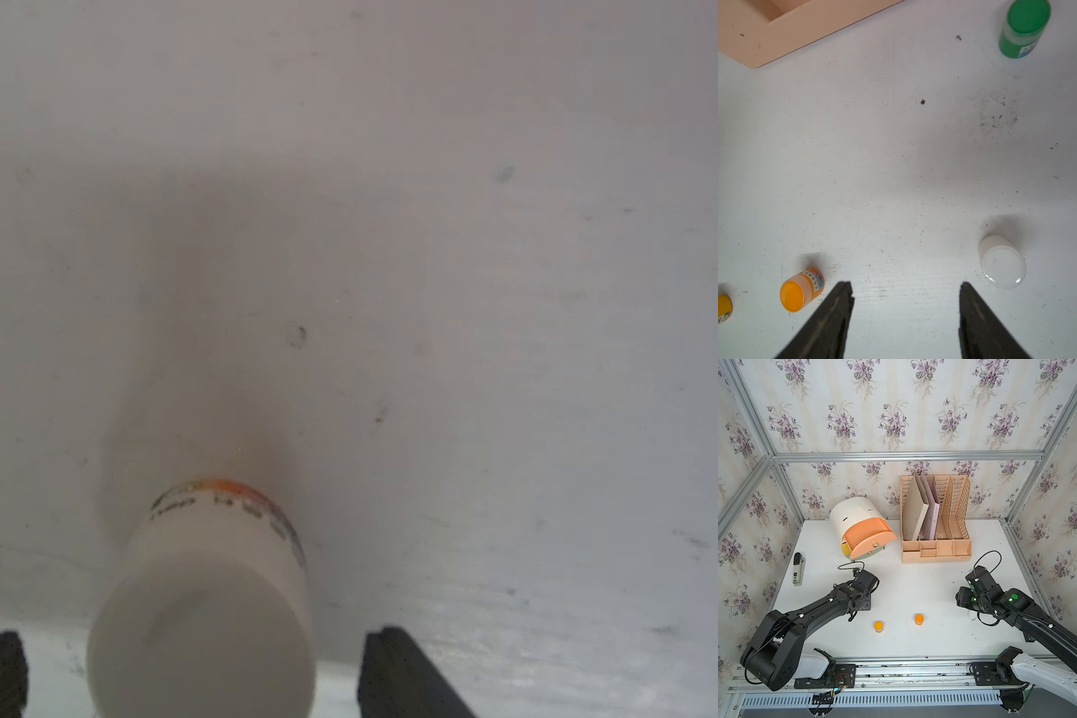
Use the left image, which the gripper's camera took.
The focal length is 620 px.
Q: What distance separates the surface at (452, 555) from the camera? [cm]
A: The surface at (452, 555) sits about 12.6 centimetres away.
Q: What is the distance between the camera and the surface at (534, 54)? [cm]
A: Close to 11.7 centimetres.
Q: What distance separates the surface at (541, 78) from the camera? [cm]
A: I'd say 11.7 centimetres.
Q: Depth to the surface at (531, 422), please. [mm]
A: 124 millimetres or so.
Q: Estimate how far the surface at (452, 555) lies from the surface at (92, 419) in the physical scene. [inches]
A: They're about 2.8 inches apart.
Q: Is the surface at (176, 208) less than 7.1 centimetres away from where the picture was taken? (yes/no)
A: no
